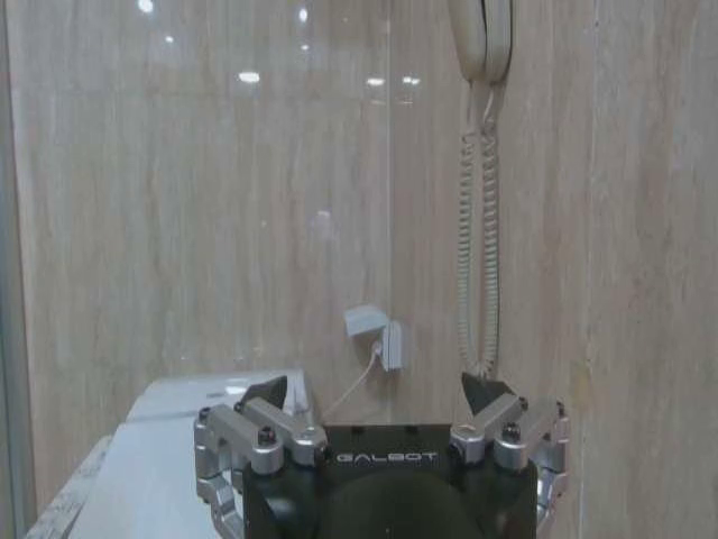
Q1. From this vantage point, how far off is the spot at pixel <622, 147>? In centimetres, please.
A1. 29.0 cm

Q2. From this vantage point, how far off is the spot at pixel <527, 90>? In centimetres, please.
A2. 40.7 cm

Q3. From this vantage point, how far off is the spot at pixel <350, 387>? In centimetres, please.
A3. 106.7 cm

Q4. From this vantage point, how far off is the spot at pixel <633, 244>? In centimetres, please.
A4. 28.1 cm

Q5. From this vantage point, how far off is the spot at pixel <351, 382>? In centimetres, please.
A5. 106.7 cm

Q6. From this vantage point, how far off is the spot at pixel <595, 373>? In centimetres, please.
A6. 31.7 cm

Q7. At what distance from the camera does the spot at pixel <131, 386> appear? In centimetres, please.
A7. 97.1 cm

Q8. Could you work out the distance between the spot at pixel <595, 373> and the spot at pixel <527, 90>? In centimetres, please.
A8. 23.7 cm

